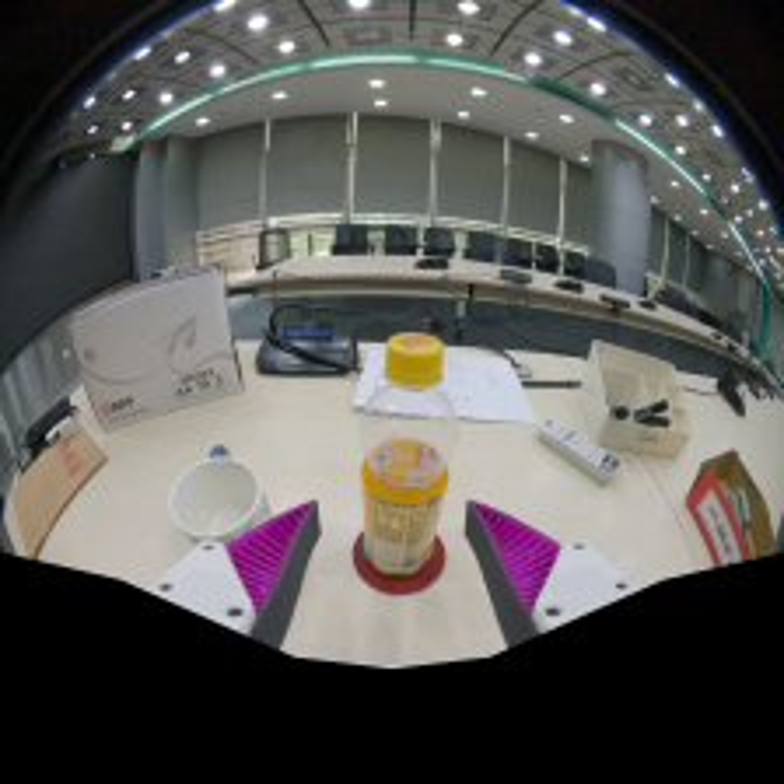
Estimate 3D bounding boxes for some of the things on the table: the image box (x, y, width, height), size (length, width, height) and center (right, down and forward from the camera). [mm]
white mug: [168, 448, 102, 94], [104, 94, 81], [-153, 117, 250] mm

